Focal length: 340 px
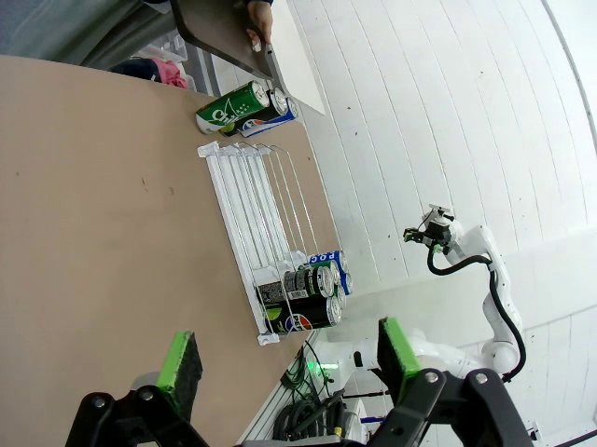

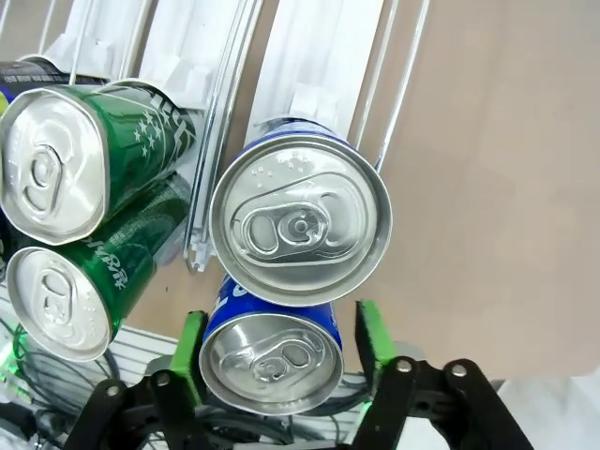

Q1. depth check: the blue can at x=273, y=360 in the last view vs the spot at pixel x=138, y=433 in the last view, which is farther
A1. the blue can at x=273, y=360 in the last view

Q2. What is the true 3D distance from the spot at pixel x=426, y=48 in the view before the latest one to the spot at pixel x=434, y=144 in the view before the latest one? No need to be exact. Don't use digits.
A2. forty-nine centimetres

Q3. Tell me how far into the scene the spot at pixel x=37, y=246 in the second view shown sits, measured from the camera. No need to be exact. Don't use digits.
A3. nine centimetres

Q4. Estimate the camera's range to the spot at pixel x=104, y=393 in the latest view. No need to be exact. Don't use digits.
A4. eight centimetres

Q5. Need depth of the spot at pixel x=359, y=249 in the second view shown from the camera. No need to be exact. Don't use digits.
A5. ten centimetres

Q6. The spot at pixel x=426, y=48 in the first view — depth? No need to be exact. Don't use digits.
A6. one hundred forty-two centimetres

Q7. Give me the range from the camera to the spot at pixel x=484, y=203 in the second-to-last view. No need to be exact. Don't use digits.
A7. one hundred fifty centimetres

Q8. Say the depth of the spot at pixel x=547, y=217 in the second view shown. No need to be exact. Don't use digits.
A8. twenty-five centimetres

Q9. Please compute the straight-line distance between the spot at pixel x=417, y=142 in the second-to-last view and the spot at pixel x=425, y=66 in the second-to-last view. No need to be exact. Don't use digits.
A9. thirty-nine centimetres

